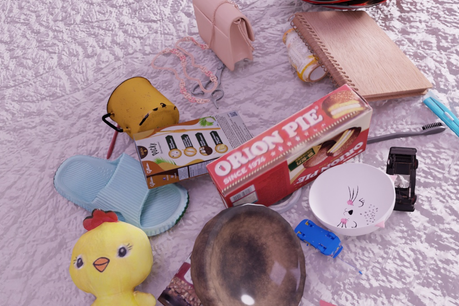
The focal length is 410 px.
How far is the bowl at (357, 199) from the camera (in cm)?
59.0
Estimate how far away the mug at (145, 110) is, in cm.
74.0
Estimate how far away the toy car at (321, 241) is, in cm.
59.6
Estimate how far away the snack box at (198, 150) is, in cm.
68.4
